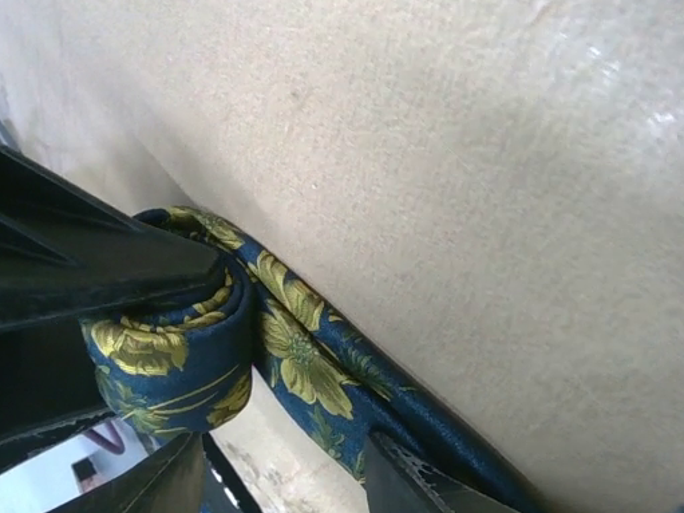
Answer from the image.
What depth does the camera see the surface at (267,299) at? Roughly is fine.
7 inches
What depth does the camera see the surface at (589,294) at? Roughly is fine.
4 inches
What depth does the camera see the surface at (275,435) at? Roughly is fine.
9 inches
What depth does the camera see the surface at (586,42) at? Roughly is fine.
3 inches
